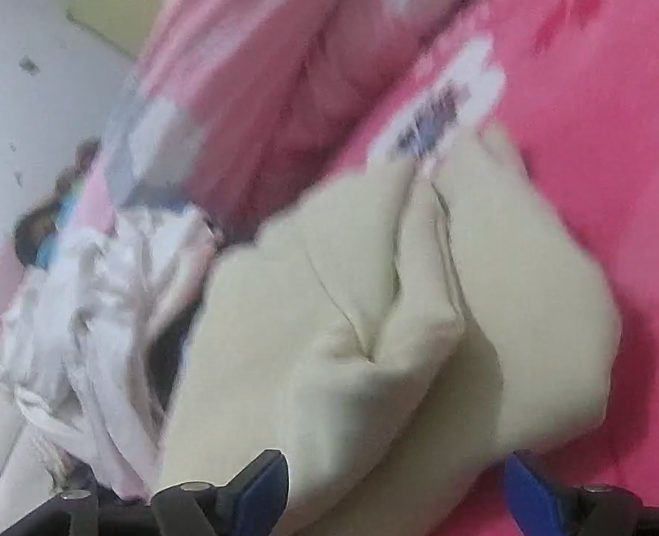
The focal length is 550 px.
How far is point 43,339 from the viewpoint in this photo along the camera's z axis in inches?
24.20

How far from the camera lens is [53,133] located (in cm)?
189.1

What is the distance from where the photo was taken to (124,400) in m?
0.562

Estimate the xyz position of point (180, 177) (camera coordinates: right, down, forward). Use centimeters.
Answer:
(-20.5, -12.6, 73.1)

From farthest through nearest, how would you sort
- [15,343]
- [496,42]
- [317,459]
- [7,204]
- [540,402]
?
[7,204] → [15,343] → [496,42] → [317,459] → [540,402]

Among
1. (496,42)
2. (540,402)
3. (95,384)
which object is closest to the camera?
(540,402)

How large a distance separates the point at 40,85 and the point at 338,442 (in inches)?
91.36

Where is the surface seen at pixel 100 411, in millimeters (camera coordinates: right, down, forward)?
(-271, 159, 585)

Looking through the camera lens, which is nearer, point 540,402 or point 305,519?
point 540,402

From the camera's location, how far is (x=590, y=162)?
10.29 inches

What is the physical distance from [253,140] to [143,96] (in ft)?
0.565

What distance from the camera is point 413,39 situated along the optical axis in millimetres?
666

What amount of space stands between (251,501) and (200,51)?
25.96 inches

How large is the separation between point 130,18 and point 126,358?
216.3 cm

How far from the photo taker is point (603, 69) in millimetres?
302

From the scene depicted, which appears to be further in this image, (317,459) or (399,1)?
(399,1)

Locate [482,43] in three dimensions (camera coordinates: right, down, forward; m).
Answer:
(0.152, -0.239, 0.525)

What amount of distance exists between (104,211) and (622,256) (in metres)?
0.751

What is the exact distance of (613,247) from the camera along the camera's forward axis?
0.690 ft

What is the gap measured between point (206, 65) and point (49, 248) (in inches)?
27.07

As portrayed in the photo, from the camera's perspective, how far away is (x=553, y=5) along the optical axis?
431 mm

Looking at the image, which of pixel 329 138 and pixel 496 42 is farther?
pixel 329 138

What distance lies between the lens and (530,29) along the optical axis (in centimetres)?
44.3
